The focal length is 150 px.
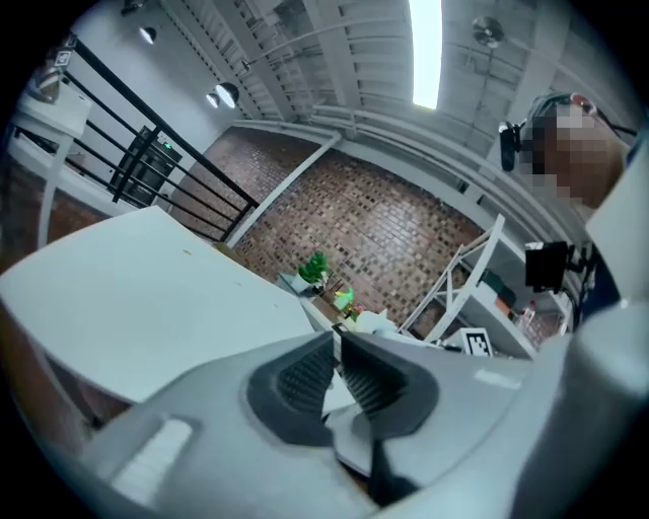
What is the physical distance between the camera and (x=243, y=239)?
1.936 meters

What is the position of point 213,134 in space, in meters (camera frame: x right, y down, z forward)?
(-4.125, -4.349, 3.719)

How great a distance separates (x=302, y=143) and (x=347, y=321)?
2.768 m

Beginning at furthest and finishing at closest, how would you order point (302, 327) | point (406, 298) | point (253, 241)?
point (253, 241)
point (406, 298)
point (302, 327)

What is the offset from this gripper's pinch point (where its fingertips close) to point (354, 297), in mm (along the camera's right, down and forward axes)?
(217, 324, 1267)

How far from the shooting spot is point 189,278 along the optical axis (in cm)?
31.2

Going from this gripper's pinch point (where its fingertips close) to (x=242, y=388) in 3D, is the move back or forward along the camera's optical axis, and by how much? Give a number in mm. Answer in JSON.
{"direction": "back", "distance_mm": 53}

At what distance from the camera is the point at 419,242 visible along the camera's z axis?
1.356 metres

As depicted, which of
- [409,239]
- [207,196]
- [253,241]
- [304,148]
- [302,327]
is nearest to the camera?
[302,327]

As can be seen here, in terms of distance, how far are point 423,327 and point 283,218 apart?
1917mm

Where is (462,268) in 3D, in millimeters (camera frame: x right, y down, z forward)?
(1252, 107, 1171)

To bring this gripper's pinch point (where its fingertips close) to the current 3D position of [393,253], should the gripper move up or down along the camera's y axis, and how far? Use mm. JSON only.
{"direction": "up", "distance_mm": 82}

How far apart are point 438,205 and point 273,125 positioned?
11.879ft

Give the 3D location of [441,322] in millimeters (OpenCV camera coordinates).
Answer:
(564, 335, 637)

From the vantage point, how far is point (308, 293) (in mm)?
1050

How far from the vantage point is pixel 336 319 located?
2.925 ft

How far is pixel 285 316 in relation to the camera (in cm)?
56.0

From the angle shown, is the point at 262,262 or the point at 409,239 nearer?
the point at 409,239

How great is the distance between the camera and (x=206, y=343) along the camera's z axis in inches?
8.89

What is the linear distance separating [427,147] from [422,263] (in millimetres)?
1179

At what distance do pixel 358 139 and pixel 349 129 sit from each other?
0.726 feet

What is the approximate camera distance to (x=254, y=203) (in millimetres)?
1841

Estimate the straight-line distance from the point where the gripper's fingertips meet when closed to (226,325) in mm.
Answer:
339

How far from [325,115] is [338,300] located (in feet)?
8.415

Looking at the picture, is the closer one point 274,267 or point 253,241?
point 274,267

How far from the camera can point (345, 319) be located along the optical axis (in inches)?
40.88

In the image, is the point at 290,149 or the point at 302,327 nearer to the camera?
the point at 302,327
